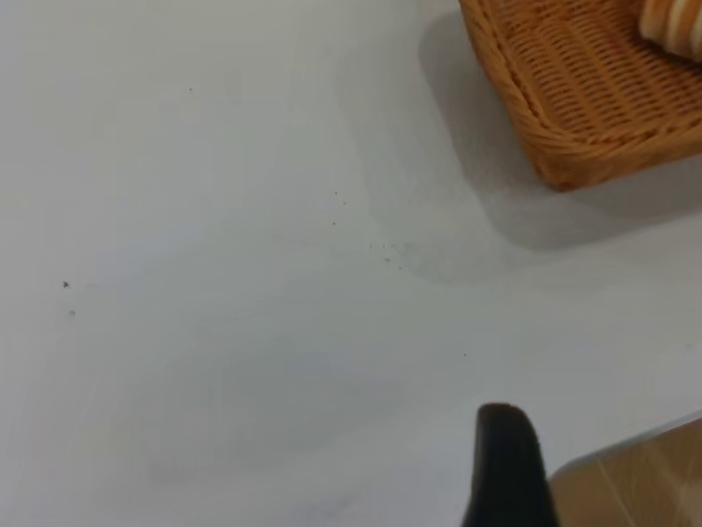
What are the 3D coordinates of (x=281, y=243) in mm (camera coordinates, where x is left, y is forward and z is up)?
(42, 483, 12)

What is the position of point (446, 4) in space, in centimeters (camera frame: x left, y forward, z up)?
(-7.0, 58.4, 18.8)

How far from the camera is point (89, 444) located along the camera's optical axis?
421 mm

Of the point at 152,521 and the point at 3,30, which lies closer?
the point at 152,521

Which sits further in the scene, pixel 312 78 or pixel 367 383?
pixel 312 78

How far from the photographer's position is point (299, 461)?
0.412 meters

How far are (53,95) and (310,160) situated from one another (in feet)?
0.613

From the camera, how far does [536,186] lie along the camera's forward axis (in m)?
0.501

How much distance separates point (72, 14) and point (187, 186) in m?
0.191

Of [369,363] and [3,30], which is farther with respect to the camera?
[3,30]

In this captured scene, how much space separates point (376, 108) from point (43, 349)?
256mm

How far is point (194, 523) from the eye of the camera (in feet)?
1.302

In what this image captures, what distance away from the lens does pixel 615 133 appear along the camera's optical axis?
1.374ft

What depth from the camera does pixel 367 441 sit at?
41.6 centimetres

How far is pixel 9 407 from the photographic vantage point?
0.433 meters

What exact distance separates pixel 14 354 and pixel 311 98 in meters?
0.246

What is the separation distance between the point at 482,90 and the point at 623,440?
253mm

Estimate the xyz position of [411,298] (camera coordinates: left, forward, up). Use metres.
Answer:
(-0.035, 0.461, -0.020)

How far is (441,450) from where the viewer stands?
0.412 meters

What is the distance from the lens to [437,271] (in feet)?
1.544

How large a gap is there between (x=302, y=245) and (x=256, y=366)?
0.272 feet
